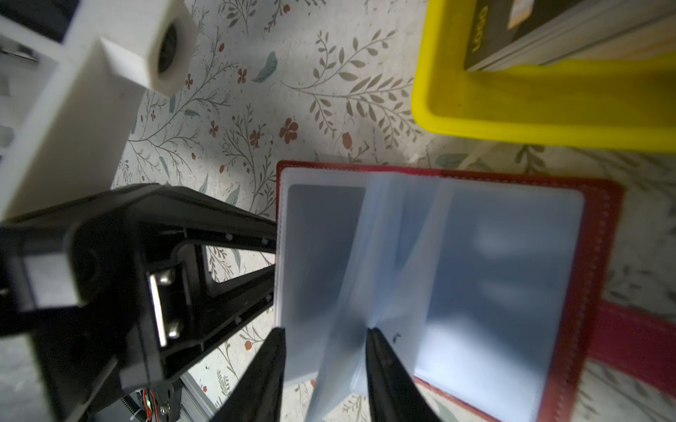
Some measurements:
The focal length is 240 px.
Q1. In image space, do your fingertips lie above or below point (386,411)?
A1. Above

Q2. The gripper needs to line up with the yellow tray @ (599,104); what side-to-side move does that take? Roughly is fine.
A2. Right by 10 cm

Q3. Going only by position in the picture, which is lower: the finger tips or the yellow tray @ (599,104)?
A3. The finger tips

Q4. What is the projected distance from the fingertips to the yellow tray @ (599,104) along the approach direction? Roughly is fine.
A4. Roughly 3 cm

